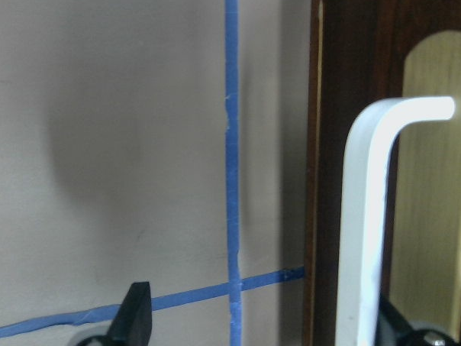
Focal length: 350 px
Compared with the jaws, is the pale handle at (368, 209) on the left or the right?

Right

